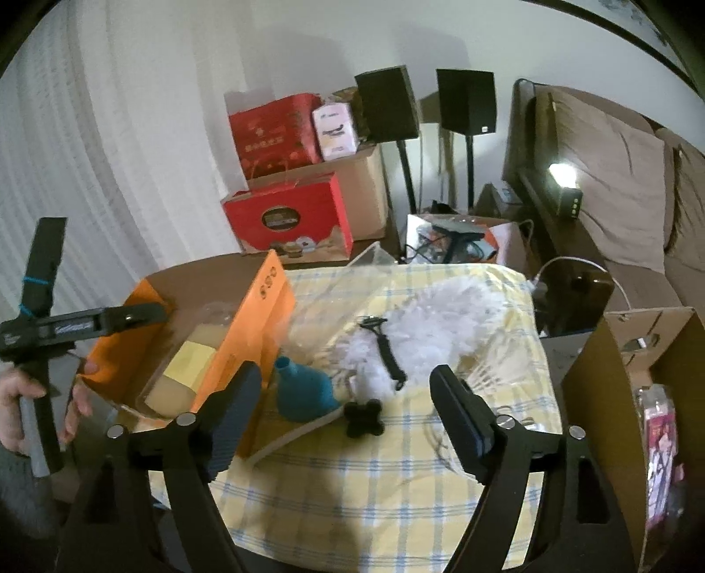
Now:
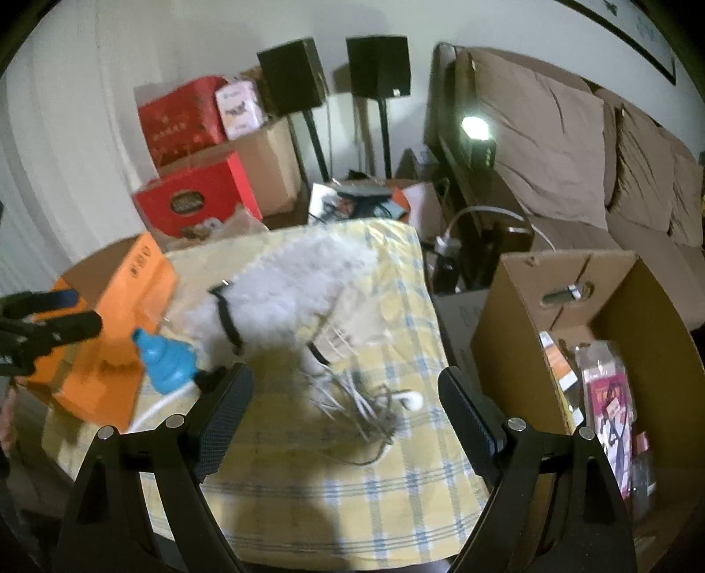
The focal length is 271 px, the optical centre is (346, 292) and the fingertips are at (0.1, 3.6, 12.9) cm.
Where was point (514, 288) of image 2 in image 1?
[614, 343]
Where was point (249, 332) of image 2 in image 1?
[411, 370]
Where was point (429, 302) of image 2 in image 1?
[541, 346]
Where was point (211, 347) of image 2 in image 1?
[368, 382]
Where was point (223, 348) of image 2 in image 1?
[382, 384]
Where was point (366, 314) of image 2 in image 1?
[517, 359]
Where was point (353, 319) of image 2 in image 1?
[504, 363]
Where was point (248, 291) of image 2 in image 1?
[408, 330]
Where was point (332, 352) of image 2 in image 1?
[482, 391]
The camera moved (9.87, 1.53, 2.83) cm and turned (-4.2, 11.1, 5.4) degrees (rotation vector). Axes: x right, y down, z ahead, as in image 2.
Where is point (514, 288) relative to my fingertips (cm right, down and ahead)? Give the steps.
In image 1: (614, 343)
Lens distortion: too large to triangulate
Estimated depth ≈ 19.1 cm
Right of the camera ≈ 13.7 cm
Down from the camera ≈ -0.3 cm
From the fingertips = (right, down, depth) − fingertips = (13.7, -0.3, 19.1) − (0.1, 3.6, 12.9) = (13.6, -3.9, 6.2) cm
Between the fingers? no
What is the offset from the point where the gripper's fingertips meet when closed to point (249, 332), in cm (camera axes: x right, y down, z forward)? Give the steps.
In image 1: (411, 370)
Lens distortion: too large to triangulate
Estimated depth ≈ 21.2 cm
Right of the camera ≈ -8.0 cm
Down from the camera ≈ 3.3 cm
From the fingertips = (right, down, depth) − fingertips = (-8.0, 3.3, 21.2) − (0.1, 3.6, 12.9) = (-8.1, -0.3, 8.3) cm
Between the fingers? no
